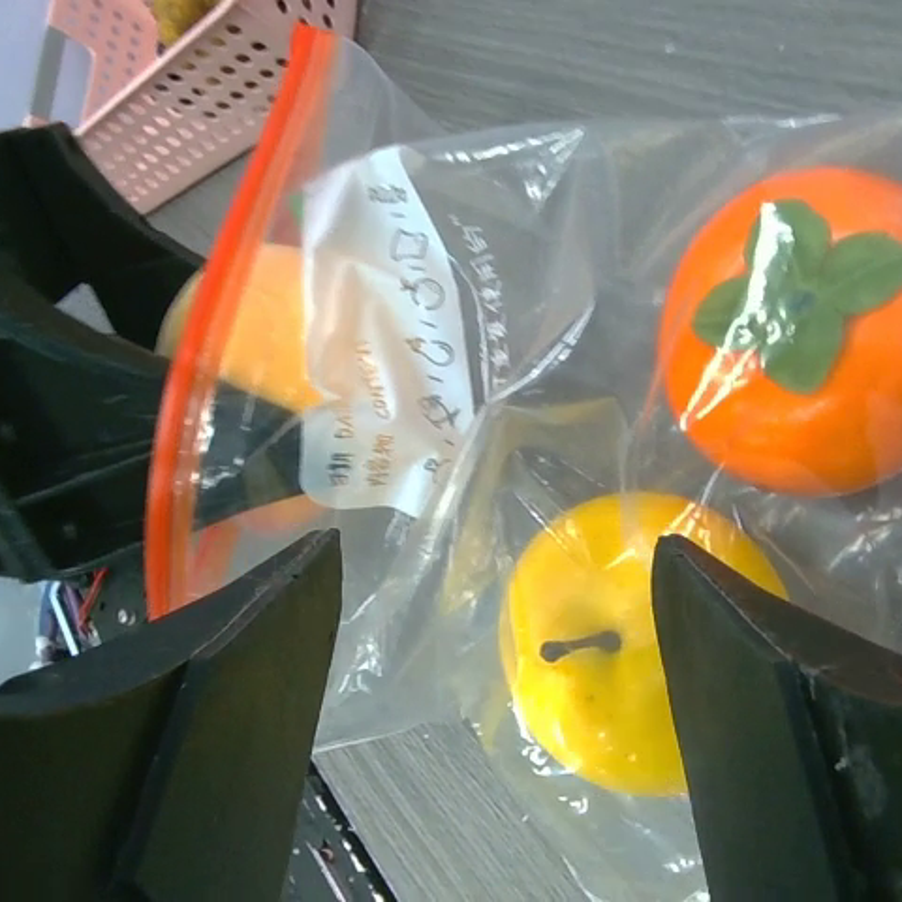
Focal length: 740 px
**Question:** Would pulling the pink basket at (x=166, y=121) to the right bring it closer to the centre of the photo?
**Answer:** yes

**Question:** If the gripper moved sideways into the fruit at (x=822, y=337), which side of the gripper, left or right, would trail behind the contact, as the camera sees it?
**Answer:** left

